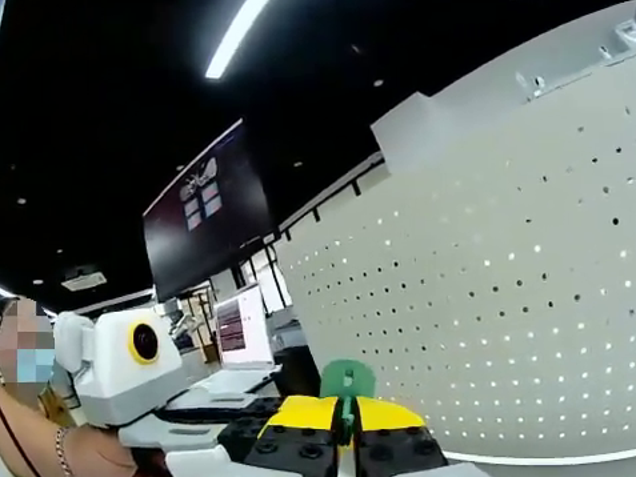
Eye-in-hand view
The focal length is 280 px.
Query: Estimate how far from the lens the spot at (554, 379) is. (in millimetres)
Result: about 170 mm
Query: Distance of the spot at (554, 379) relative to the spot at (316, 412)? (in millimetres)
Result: about 248 mm
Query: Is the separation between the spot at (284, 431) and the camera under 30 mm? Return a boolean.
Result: false
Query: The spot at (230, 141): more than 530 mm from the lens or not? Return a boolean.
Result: true
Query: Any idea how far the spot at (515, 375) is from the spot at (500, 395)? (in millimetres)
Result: about 32 mm
